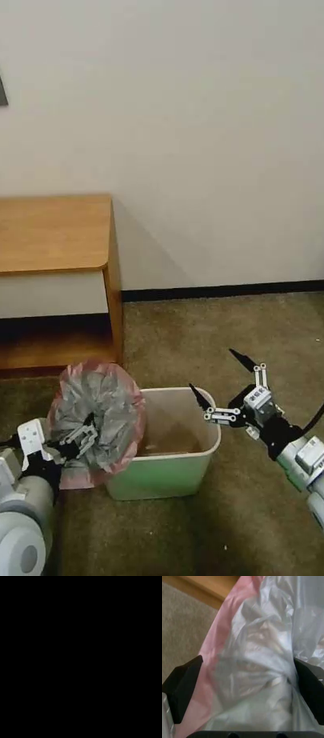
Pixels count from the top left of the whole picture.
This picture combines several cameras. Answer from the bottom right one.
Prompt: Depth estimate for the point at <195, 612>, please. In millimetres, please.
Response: 398 mm

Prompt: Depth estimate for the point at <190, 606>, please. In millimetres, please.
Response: 398 mm

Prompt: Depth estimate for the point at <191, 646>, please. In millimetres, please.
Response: 354 mm

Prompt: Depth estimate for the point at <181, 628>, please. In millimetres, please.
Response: 357 mm

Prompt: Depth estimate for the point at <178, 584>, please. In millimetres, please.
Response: 384 mm

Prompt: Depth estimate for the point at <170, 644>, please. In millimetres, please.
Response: 328 mm

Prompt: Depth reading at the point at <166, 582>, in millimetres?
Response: 381 mm

